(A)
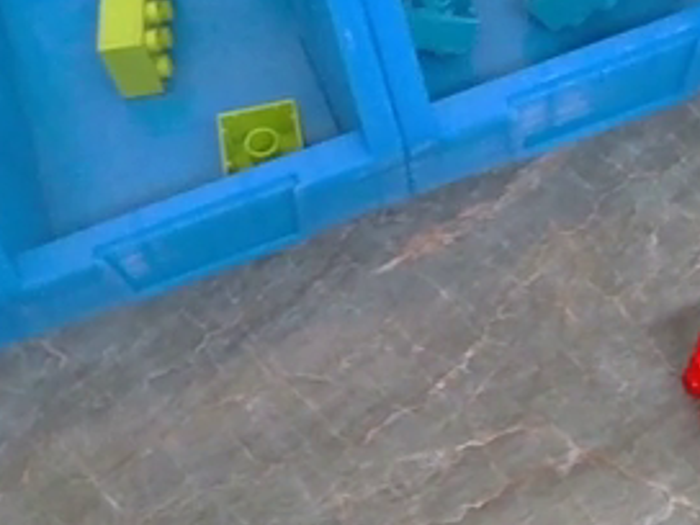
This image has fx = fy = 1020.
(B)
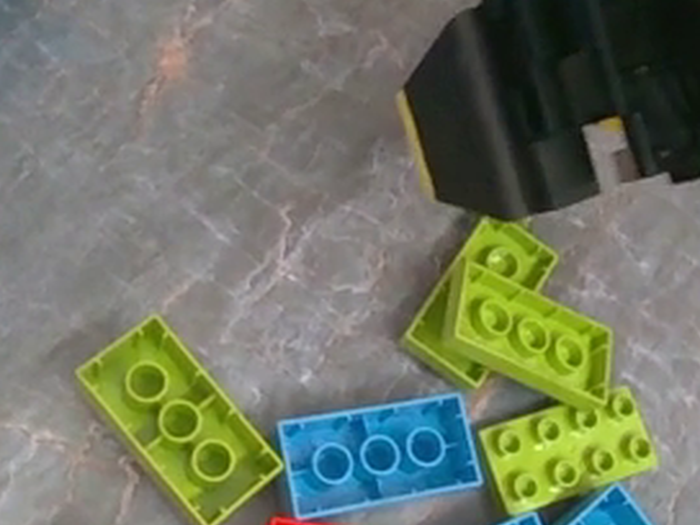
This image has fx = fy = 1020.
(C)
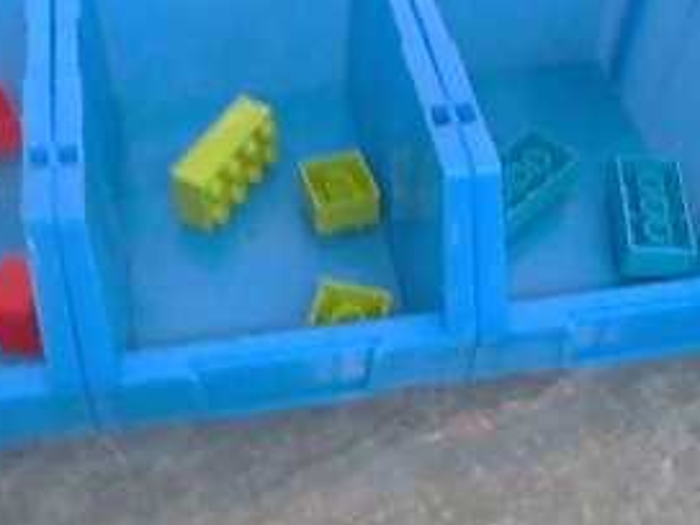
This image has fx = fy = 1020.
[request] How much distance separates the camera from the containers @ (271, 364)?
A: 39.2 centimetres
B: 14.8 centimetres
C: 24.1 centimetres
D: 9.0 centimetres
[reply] A
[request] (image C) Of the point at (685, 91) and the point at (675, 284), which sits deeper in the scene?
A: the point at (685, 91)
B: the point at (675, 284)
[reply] A
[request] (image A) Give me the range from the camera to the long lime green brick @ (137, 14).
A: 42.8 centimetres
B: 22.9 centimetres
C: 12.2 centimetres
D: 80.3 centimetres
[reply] A
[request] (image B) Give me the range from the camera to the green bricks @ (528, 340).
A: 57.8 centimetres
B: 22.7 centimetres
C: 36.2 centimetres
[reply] C
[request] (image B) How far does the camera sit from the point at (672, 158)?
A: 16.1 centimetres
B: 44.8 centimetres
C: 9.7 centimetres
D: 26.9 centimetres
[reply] D
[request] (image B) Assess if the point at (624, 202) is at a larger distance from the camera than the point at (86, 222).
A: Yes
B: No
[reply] A
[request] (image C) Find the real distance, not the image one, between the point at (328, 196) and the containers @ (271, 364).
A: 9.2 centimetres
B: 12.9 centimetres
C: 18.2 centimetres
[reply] B
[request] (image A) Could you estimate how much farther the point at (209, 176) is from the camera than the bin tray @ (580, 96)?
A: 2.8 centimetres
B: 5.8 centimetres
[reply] B
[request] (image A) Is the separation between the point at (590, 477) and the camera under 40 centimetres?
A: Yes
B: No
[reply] A
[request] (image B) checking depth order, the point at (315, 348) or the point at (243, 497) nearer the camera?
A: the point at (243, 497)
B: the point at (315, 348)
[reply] A
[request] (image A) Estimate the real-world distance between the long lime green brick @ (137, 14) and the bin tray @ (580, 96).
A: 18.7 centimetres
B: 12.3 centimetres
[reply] A
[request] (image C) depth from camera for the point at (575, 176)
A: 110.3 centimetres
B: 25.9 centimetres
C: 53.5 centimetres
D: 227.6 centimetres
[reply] C
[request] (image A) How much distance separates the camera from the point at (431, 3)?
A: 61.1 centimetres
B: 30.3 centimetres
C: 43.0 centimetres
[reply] C
